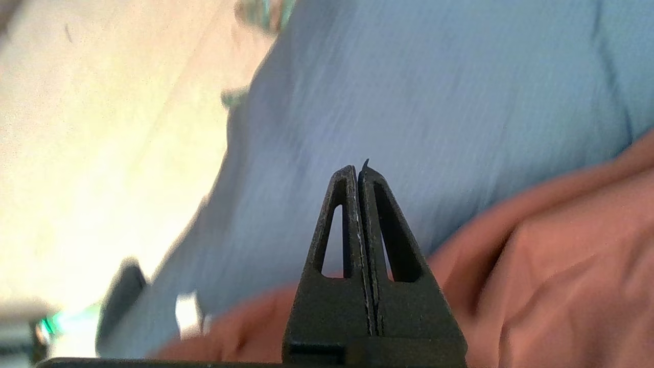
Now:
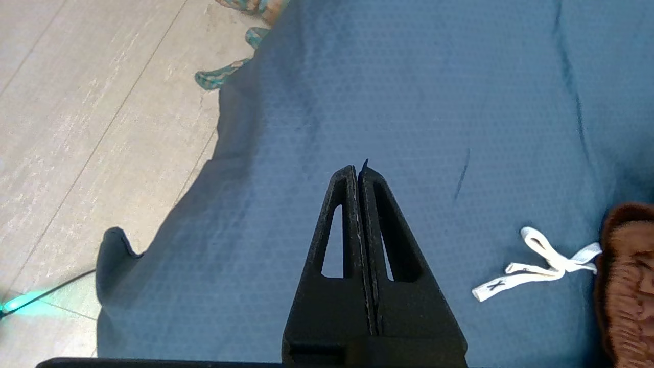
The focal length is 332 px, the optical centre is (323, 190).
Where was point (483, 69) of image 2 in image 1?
[503, 86]
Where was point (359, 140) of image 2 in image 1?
hidden
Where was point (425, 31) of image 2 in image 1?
[432, 48]
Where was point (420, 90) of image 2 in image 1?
[427, 115]
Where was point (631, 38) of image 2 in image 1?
out of view
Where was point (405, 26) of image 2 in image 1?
[408, 44]
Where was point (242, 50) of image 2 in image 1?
hidden
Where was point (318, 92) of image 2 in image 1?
[309, 124]
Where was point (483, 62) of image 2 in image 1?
[503, 77]
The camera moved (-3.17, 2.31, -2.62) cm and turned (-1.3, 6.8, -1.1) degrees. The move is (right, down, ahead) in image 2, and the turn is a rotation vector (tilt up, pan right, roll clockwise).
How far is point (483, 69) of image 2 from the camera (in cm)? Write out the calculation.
Same point in image 1: (503, 86)
Lens distortion: small
Without the rotation = (503, 86) rotated by (1.3, -6.8, 1.1) degrees = (458, 87)
Shift in x = 458 - 483 = -25 px
Pixels from centre = 458 - 323 = 135 px
Depth = (focal length × move right - pixels from centre × move ahead) / shift = (332 × (-3.17) - 135 × (-2.62)) / (-25) = (-1052.44 - (-353.7)) / (-25) = -698.74 / (-25) = 27.9 cm
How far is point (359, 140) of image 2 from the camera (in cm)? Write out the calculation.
Same point in image 1: hidden, so can't triangulate
Depth ≈ 25.1 cm
